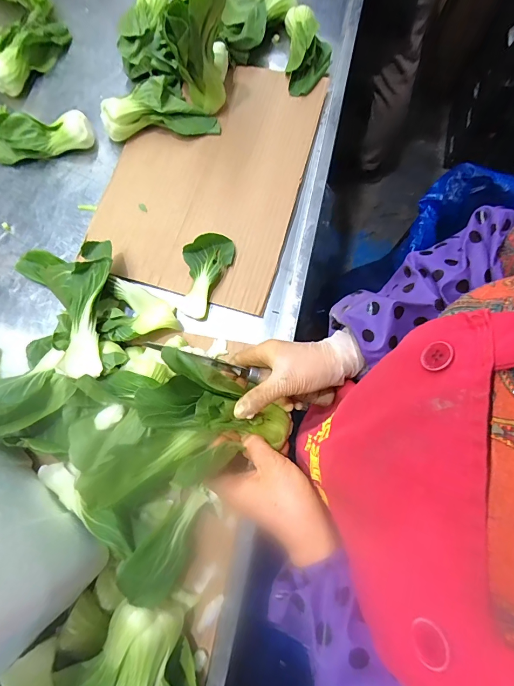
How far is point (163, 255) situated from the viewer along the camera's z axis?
50.4cm

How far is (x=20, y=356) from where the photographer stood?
19.00 inches

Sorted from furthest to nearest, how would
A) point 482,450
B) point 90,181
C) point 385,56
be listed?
point 385,56
point 90,181
point 482,450

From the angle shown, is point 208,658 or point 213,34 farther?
point 213,34

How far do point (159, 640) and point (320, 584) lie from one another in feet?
0.667

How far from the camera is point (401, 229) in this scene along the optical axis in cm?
130.6

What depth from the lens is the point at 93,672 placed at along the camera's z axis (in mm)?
353

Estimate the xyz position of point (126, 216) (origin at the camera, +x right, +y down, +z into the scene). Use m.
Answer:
(-0.191, -0.185, 0.513)

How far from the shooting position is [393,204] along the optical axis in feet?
4.358

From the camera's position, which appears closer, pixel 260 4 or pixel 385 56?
pixel 260 4

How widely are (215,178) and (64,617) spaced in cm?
58.6

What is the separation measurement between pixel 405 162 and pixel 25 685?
160.8 centimetres

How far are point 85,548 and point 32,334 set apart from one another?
11.32 inches

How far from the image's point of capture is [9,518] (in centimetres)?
32.0

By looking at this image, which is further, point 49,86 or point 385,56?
point 385,56

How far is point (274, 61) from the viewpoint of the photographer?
0.612 meters

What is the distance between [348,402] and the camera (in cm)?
27.2

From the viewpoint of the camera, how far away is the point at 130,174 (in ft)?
1.712

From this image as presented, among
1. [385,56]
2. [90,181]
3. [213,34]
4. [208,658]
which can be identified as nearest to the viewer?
[208,658]

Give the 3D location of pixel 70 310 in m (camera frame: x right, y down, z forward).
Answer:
(-0.233, -0.041, 0.439)

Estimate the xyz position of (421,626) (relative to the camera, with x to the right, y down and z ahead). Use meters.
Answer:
(0.078, 0.134, 0.168)

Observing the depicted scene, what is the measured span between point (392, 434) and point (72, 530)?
1.167ft

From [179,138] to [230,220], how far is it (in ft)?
0.529
